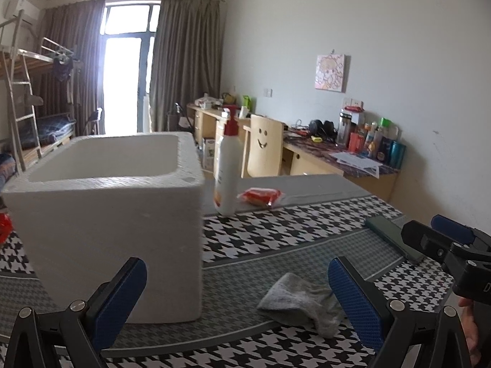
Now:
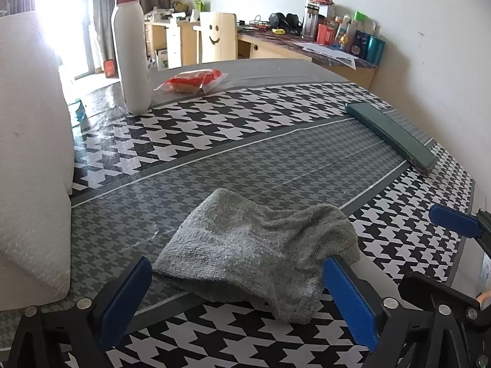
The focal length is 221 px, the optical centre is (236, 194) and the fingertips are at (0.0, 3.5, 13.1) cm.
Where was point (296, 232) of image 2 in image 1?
[328, 295]
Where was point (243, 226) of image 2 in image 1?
[301, 291]
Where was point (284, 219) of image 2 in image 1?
[322, 289]
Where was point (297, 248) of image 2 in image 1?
[327, 302]
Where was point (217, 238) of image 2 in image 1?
[292, 294]
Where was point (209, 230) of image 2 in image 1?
[287, 291]
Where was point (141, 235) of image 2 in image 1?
[245, 292]
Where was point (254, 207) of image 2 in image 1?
[306, 283]
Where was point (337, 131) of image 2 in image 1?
[356, 240]
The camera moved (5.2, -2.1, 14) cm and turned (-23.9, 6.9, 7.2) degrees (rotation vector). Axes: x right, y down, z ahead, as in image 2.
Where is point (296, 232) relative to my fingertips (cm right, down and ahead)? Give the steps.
Same point in image 1: (328, 295)
Lens distortion: too large to triangulate
Depth by eye ≈ 13.3 cm
Right of the camera = (x − centre x) × depth ÷ focal length = (296 − 236) × 13.3 ÷ 221 = 3.6 cm
Down from the camera = (y − centre y) × depth ÷ focal length = (232 − 194) × 13.3 ÷ 221 = 2.3 cm
Offset = (right, down, depth) − fingertips = (3.6, 2.3, 13.3) − (0.0, 3.5, 13.1) = (3.6, -1.2, 0.2) cm
If I closed now, would that point be between the fingertips? maybe
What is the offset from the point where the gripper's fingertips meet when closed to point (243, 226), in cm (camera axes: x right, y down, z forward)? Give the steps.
Same point in image 1: (301, 291)
Lens distortion: too large to triangulate
Depth by eye ≈ 13.7 cm
Right of the camera = (x − centre x) × depth ÷ focal length = (243 − 236) × 13.7 ÷ 221 = 0.4 cm
Down from the camera = (y − centre y) × depth ÷ focal length = (226 − 194) × 13.7 ÷ 221 = 2.0 cm
Offset = (right, down, depth) − fingertips = (0.4, 2.0, 13.7) − (0.0, 3.5, 13.1) = (0.4, -1.5, 0.6) cm
If I closed now, would that point be between the fingertips? maybe
